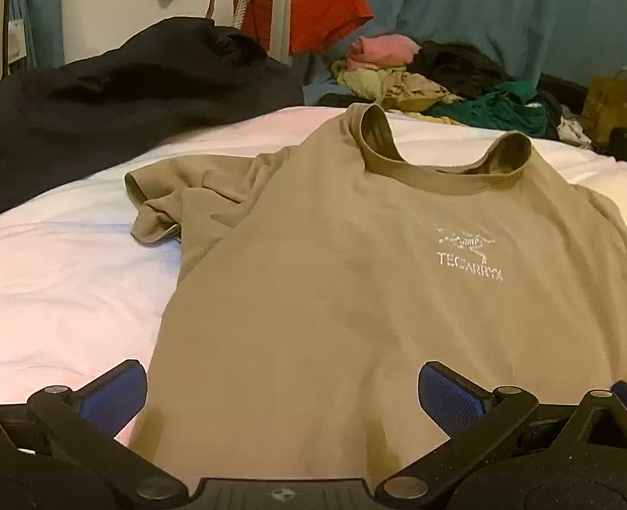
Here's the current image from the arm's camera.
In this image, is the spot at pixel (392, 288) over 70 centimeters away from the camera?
Nope.
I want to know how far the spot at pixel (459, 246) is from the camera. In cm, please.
Approximately 34.3 centimeters.
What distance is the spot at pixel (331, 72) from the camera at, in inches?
Approximately 52.5 inches.
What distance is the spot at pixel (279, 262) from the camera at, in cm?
Approximately 29.1 centimeters.
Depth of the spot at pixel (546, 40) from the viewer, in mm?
Approximately 1363 millimeters.
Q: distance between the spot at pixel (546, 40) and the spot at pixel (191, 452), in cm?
Approximately 183.5 centimeters.
